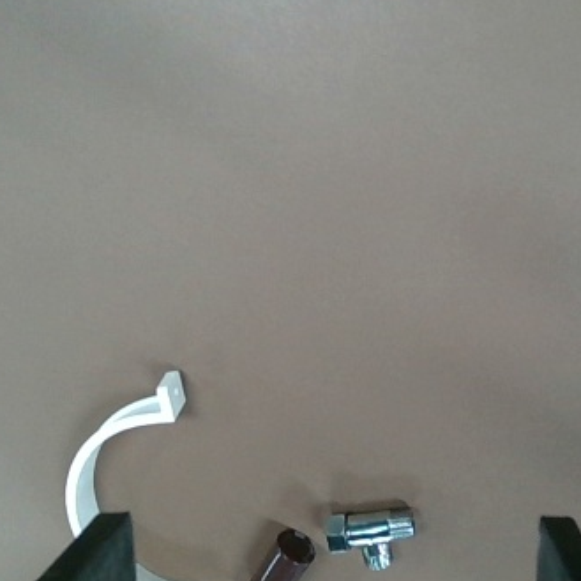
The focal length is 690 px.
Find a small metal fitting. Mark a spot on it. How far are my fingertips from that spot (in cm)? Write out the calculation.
Where the fingertips would meet: pixel (335, 554), depth ≈ 16.4 cm
Small metal fitting: pixel (369, 530), depth ≈ 45.4 cm
Forward = object depth − fingertip depth = 45.4 − 16.4 = 29.0 cm
Right of the fingertips ≈ 0.5 cm
Down from the fingertips ≈ 9.4 cm
Total distance = √(forward² + right² + down²) = √(29.0² + 0.5² + 9.4²) = 30.5 cm
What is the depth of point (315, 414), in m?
0.453
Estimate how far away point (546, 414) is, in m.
0.437
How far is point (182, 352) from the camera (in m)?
0.450
